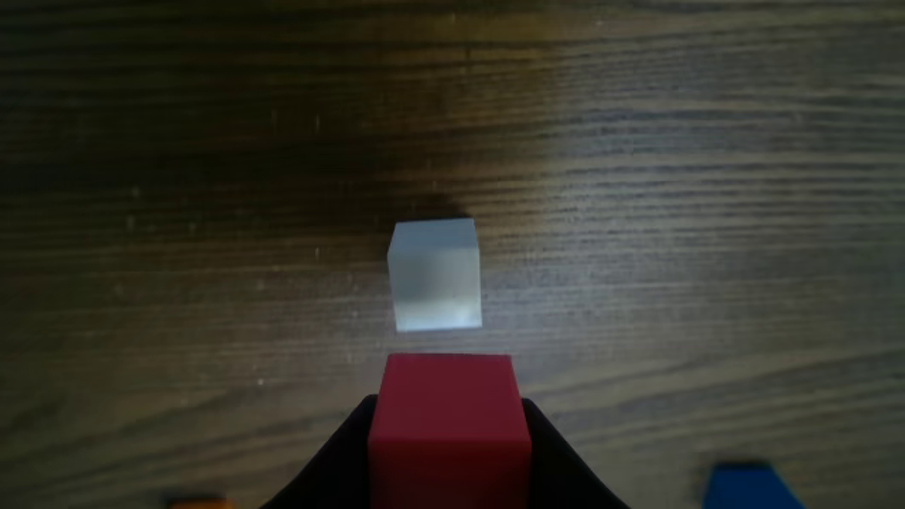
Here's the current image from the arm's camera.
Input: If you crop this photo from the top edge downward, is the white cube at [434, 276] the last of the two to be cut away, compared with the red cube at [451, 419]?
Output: no
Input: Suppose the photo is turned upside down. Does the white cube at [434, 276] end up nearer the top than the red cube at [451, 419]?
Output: no
